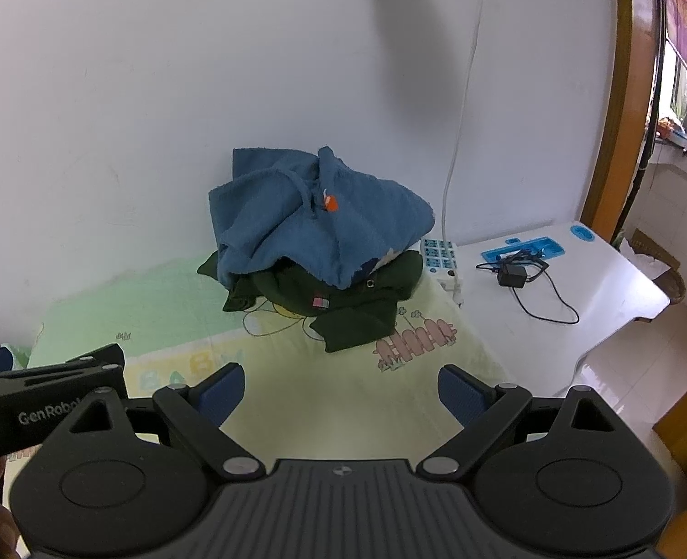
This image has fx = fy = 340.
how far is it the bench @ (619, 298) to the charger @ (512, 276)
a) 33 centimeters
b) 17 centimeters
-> a)
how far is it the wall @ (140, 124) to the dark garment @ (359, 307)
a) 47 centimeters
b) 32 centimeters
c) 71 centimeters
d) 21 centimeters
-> a)
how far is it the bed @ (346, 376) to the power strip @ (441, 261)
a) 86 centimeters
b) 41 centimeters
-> b)
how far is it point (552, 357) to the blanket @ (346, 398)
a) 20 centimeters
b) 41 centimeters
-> b)
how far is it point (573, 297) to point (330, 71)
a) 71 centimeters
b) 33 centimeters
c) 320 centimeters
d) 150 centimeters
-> a)
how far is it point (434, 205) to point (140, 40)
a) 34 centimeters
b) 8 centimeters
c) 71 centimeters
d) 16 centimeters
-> c)
